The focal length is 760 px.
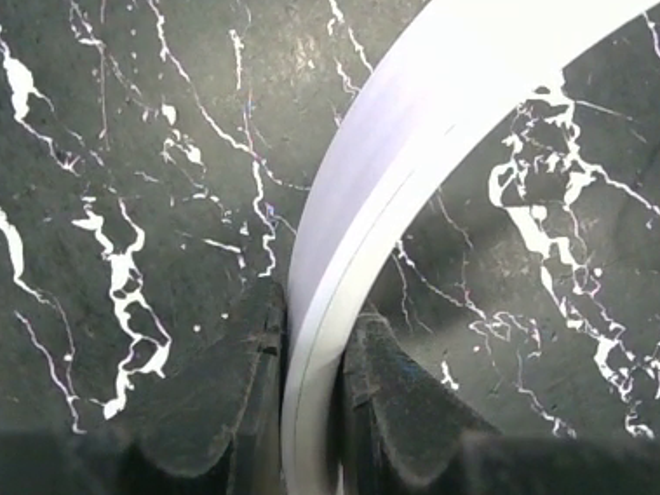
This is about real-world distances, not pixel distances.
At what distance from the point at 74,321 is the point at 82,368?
0.075ft

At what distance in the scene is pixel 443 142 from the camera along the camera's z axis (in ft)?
0.290

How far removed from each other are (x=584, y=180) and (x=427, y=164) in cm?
30.5

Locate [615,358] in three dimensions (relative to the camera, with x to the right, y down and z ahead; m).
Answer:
(0.145, 0.056, 0.385)

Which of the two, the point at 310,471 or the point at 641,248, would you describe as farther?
the point at 641,248

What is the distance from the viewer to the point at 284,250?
1.180 ft

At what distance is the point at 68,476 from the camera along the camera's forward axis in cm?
3.3

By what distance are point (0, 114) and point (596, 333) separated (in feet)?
1.004

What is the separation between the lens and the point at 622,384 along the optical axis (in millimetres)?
387

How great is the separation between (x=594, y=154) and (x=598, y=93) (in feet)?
0.098

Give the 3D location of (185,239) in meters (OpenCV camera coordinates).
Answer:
(-0.068, -0.004, 0.355)

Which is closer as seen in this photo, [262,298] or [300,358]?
[300,358]

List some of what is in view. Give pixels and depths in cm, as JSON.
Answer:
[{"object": "white headband", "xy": [437, 42], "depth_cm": 9.2}]

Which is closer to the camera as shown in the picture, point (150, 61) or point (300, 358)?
point (300, 358)

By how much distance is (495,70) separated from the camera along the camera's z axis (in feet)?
0.275

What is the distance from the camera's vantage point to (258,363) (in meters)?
0.099

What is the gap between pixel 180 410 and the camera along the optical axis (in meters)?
0.083

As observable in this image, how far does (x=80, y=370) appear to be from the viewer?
0.357 meters
